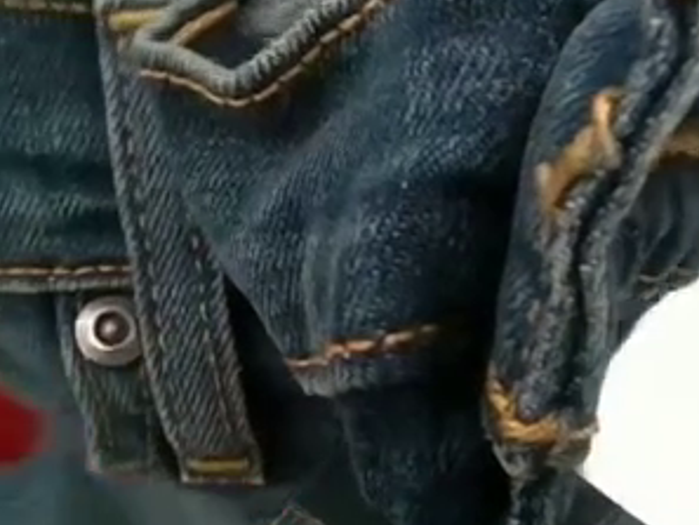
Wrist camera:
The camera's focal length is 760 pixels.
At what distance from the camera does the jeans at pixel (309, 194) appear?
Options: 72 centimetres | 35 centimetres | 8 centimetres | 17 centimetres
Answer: 8 centimetres
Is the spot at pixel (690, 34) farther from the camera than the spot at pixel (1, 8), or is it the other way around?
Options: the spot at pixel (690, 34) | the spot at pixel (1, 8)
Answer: the spot at pixel (1, 8)
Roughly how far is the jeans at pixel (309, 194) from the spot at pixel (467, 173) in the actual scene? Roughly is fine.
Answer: 2 centimetres
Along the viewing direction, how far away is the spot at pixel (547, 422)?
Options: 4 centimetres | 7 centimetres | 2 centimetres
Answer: 7 centimetres
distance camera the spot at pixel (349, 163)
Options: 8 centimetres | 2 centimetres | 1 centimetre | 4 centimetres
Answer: 8 centimetres
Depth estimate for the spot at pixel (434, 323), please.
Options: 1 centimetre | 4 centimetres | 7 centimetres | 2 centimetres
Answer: 7 centimetres
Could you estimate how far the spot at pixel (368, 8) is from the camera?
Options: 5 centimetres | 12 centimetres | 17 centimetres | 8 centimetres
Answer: 8 centimetres
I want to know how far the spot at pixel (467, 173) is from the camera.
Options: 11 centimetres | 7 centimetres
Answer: 7 centimetres
